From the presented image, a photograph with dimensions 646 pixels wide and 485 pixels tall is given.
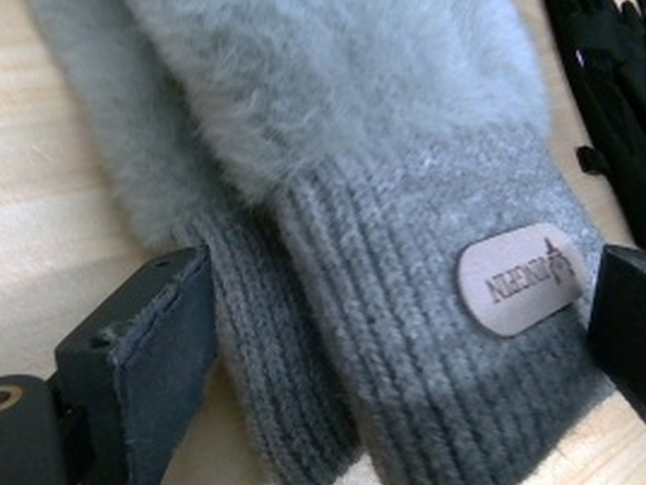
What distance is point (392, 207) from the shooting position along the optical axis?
0.104 metres

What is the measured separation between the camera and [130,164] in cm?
12.6

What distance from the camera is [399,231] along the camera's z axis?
0.103 meters

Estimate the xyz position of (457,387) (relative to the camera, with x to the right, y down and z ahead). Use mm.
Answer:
(25, 27, 95)

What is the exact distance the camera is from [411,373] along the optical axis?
0.095m

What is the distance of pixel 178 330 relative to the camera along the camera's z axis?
0.080 meters

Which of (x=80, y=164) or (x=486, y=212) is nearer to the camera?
(x=486, y=212)

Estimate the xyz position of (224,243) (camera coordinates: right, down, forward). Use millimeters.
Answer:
(-21, 0, 114)

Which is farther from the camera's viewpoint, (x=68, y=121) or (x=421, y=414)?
(x=68, y=121)

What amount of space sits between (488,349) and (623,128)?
0.699ft

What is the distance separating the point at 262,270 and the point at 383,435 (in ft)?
0.145

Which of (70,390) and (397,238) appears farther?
(397,238)

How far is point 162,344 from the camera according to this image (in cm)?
7.5

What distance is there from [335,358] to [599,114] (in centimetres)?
22.0

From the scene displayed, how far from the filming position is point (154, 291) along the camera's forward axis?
0.251 ft

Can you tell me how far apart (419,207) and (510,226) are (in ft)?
0.061

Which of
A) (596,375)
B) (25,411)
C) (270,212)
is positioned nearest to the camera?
(25,411)

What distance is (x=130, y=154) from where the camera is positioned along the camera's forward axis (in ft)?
0.417

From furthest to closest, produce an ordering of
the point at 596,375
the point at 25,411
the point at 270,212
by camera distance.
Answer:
1. the point at 270,212
2. the point at 596,375
3. the point at 25,411

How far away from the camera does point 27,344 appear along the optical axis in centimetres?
10.6

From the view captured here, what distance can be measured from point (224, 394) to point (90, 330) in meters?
0.058

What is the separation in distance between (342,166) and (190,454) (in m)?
0.069

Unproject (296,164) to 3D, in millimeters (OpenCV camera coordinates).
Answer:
(-5, -16, 107)
